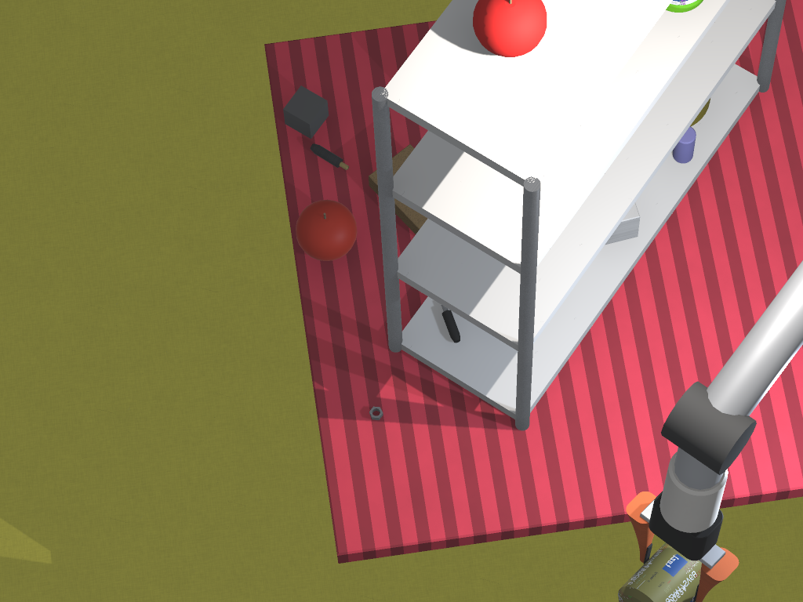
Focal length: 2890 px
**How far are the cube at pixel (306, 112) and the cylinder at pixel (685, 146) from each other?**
A straight line from the cube at pixel (306, 112) to the cylinder at pixel (685, 146) would be 0.43 m long.

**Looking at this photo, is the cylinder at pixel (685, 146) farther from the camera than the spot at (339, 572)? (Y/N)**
N.

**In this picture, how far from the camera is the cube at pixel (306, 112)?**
The camera depth at the cube at pixel (306, 112) is 3.26 m.

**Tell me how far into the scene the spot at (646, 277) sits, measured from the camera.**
The camera sees the spot at (646, 277) at a depth of 3.20 m.

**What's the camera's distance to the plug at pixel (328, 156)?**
Measured from the camera, the plug at pixel (328, 156) is 3.26 m away.

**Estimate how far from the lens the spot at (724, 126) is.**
The camera is separated from the spot at (724, 126) by 3.26 m.

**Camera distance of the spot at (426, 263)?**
Along the camera's viewing axis, the spot at (426, 263) is 2.99 m out.

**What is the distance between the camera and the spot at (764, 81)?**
The distance between the lens and the spot at (764, 81) is 3.27 m.

